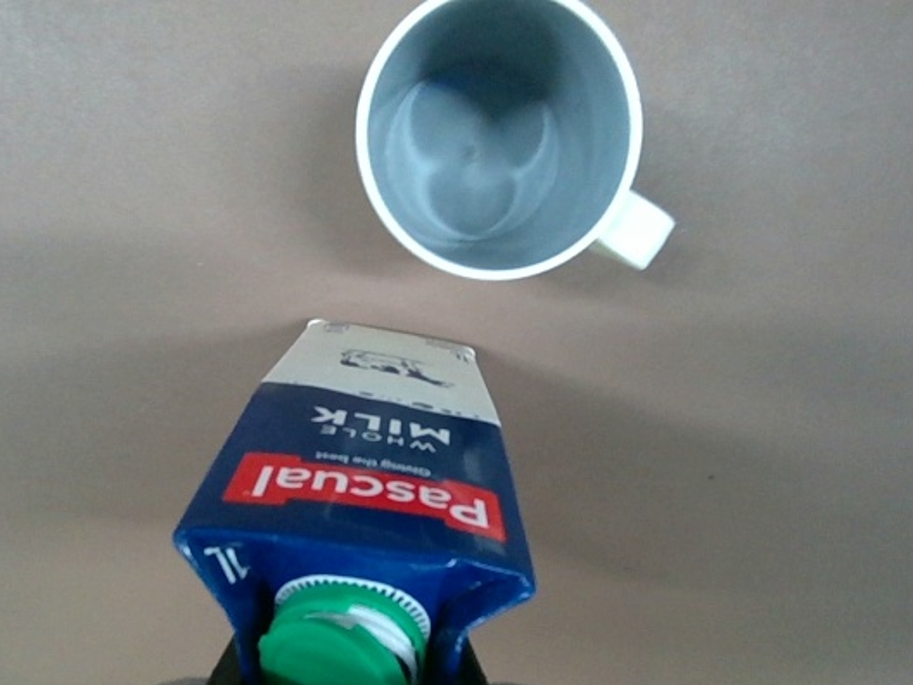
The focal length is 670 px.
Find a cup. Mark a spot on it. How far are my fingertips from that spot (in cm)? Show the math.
Where the fingertips would meet: at (354, 676), depth ≈ 16.4 cm
Cup: at (500, 128), depth ≈ 27.6 cm
Ahead = object depth - fingertip depth = 27.6 - 16.4 = 11.2 cm
Right of the fingertips ≈ 5.3 cm
Down from the fingertips ≈ -18.3 cm
Distance = √(ahead² + right² + down²) = √(11.2² + 5.3² + (-18.3)²) = 22.1 cm
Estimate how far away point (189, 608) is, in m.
0.367
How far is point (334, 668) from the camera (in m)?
0.116
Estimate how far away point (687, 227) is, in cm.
29.0
